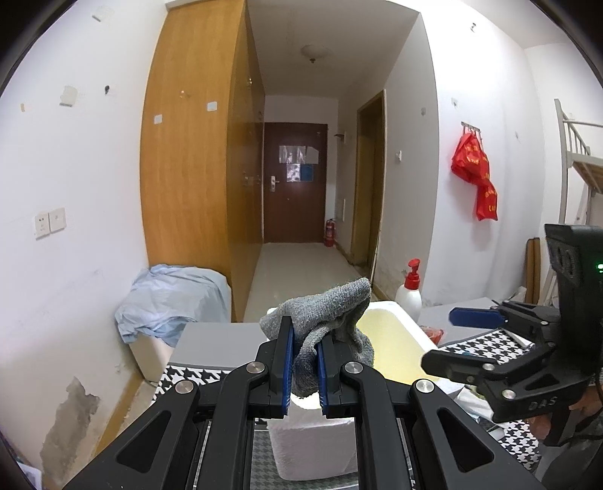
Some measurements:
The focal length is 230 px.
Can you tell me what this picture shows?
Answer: Black gripper arms hold a grey cloth by a white tub on a table, with a hallway leading to a brown door behind.
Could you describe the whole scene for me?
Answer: In a plain white-walled room, black grippers work at a table with a houndstooth-patterned covering, where a grey cloth hangs by a white tub near a white bottle with a red top. Behind the table, a tall wooden cabinet stands beside a hallway that ends at a dark brown door with a red fire extinguisher next to it. Red bags hang on the right wall, and part of a metal-framed bunk bed shows at the far right.
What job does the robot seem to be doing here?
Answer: It seems to be handling a grey cloth over a white tub, perhaps as part of washing it.
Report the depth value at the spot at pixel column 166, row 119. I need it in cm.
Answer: 101 centimetres.
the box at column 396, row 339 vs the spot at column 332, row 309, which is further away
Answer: The box.
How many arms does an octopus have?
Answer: An octopus has eight arms.
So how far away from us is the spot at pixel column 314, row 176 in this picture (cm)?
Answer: 361 centimetres.
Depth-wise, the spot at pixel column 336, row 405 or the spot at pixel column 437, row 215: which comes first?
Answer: The spot at pixel column 336, row 405.
